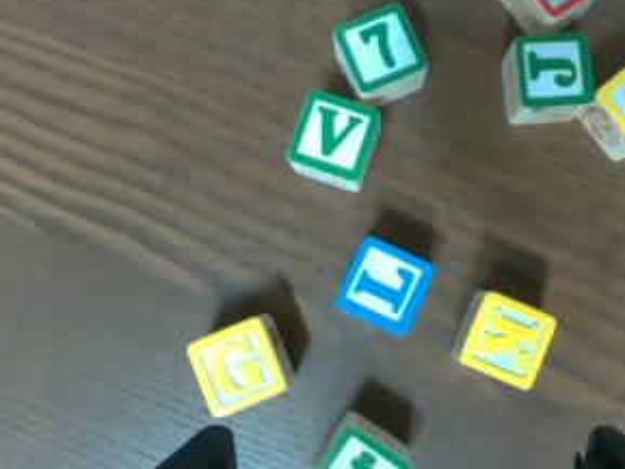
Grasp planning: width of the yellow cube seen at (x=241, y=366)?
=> Just about 3.3cm.
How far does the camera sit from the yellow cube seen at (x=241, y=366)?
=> 26.6cm.
